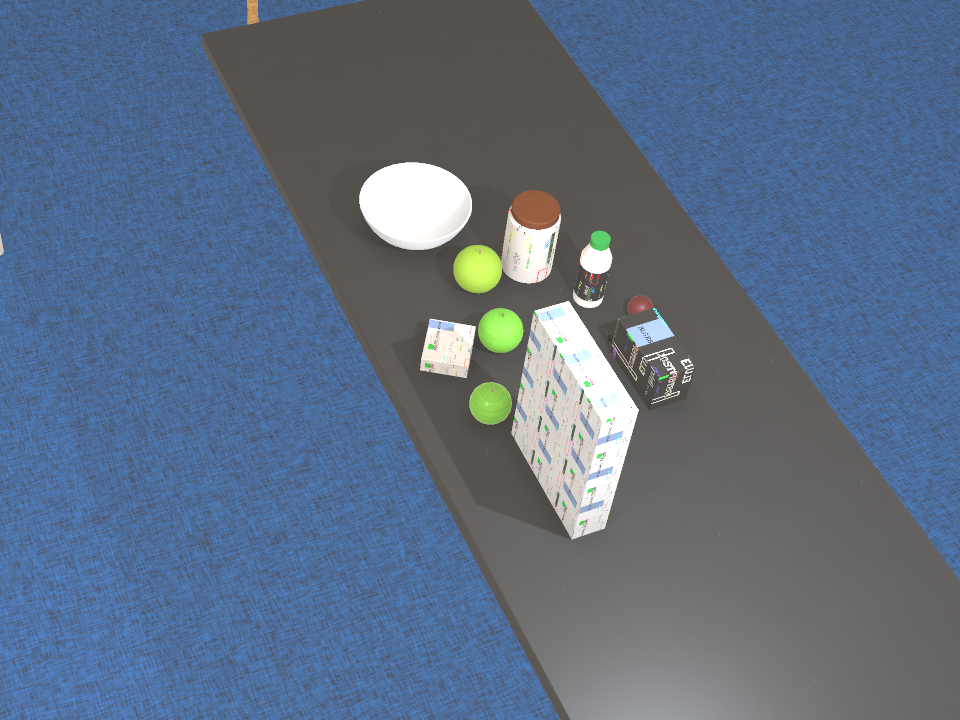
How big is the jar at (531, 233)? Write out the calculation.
Actual size ≈ 14.8 cm
Edges: (524, 282), (538, 190)
Apparent size = √((538 - 524)² + (282 - 190)²) = 93 px
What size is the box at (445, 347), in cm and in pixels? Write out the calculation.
Actual size ≈ 7.0 cm
Edges: (424, 344), (471, 352)
Apparent size = √((471 - 424)² + (352 - 344)²) = 48 px
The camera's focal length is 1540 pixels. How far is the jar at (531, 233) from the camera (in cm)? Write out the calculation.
Depth = focal length × actual size / apparent size = 1540 × 14.8 / 93 = 245.1 cm
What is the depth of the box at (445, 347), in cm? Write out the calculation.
Depth = focal length × actual size / apparent size = 1540 × 7.0 / 48 = 224.6 cm
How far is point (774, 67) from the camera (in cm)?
426.7
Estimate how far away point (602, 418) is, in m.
1.923
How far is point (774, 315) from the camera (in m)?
3.664
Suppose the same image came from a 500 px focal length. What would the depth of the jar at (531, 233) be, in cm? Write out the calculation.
Depth = focal length × actual size / apparent size = 500 × 14.8 / 93 = 79.6 cm
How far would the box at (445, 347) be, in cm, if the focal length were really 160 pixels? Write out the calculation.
Depth = focal length × actual size / apparent size = 160 × 7.0 / 48 = 23.3 cm
